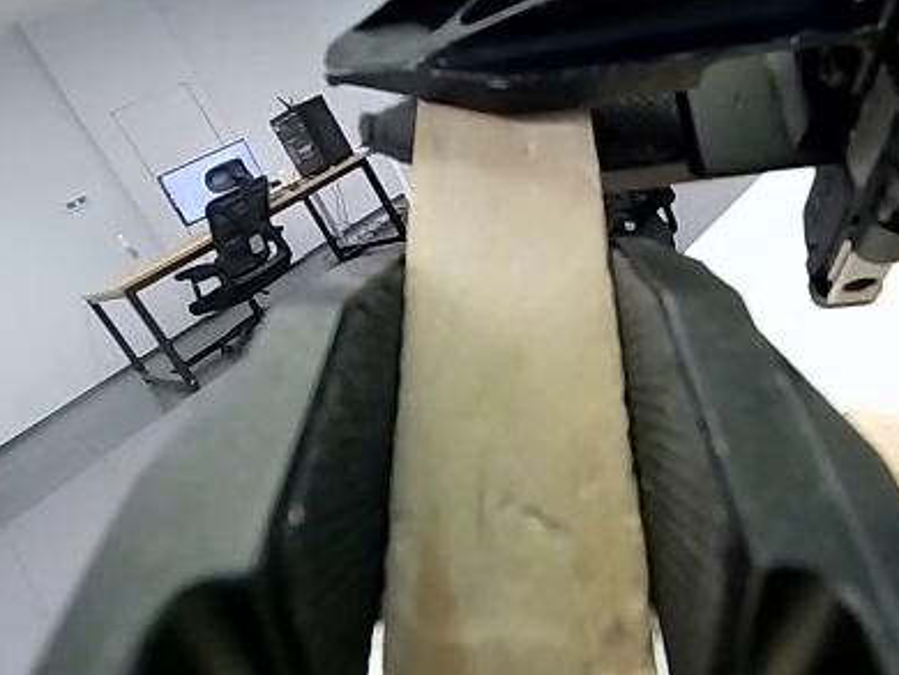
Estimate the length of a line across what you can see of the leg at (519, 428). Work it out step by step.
True size ≈ 2.6 cm
Edges: (397, 428), (628, 428)
Apparent size = 628 - 397 = 231 px
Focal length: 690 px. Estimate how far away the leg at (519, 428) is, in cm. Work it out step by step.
Distance = focal length × true size / apparent size = 690 × 2.6 / 231 = 7.8 cm
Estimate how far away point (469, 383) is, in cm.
8.0
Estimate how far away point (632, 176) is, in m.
0.15
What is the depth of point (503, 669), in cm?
6.8
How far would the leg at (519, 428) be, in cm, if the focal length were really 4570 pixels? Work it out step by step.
Distance = focal length × true size / apparent size = 4570 × 2.6 / 231 = 51.4 cm
